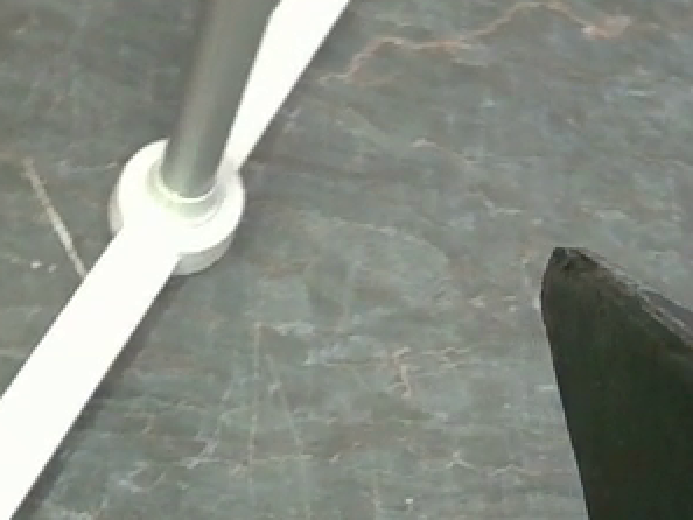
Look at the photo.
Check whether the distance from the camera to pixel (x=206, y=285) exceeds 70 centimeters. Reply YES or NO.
NO.

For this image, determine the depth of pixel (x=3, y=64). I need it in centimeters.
Approximately 46.4 centimeters.

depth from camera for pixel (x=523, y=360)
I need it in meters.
Approximately 0.505 meters.

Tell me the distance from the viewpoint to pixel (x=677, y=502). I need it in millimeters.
Approximately 108 millimeters.

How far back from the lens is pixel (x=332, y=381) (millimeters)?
Approximately 467 millimeters.

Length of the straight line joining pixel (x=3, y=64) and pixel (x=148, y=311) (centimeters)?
Approximately 13.9 centimeters.

